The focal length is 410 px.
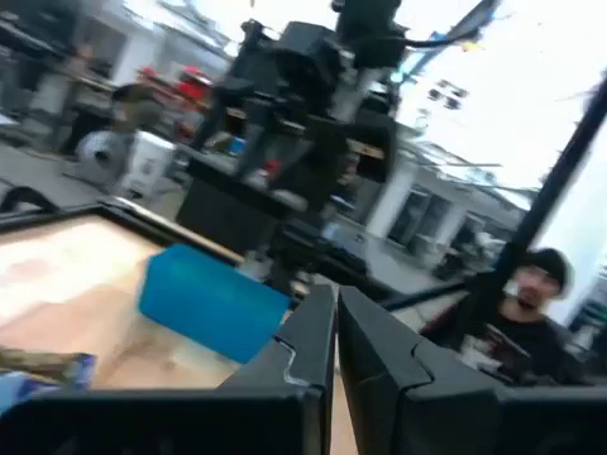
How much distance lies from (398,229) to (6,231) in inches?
137.50

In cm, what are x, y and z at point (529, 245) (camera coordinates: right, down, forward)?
(45.4, 3.7, 82.5)

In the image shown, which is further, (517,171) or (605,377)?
(517,171)

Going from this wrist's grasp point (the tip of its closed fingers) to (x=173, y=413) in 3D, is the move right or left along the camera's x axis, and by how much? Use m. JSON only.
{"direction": "left", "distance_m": 0.020}

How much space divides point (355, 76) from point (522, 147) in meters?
3.68

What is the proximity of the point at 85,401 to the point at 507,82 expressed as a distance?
4018 millimetres

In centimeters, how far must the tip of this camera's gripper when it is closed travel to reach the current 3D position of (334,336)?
3.1

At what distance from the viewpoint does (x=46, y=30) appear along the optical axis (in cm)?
337.8

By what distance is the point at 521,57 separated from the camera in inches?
132.94

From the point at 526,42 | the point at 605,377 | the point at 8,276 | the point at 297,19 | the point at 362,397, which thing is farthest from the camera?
the point at 526,42

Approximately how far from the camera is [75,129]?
3523 mm

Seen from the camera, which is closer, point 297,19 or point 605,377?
point 297,19

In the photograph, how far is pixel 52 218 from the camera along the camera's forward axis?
636 millimetres

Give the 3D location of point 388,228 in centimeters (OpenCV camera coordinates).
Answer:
(78.7, 0.7, 379.6)

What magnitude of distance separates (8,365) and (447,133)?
3.76m

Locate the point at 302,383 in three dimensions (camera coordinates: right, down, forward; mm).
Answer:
(0, 23, 59)

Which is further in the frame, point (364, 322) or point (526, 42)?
point (526, 42)

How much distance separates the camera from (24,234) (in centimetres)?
54.9

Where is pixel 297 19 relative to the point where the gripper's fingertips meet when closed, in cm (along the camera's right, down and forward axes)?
(-1.3, -19.1, 22.7)

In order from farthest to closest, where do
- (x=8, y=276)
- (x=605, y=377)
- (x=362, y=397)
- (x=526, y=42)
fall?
(x=526, y=42) > (x=605, y=377) > (x=8, y=276) > (x=362, y=397)

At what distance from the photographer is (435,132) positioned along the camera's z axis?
3.64 meters

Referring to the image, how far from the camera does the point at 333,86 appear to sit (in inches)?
14.05

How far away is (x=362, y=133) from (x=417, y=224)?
140.27 inches

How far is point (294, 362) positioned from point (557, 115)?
407.4 centimetres

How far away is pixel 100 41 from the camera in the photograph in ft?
11.48

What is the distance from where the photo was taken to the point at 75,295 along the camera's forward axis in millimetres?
476

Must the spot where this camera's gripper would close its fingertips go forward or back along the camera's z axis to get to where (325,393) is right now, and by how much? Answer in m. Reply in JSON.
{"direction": "back", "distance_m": 0.053}
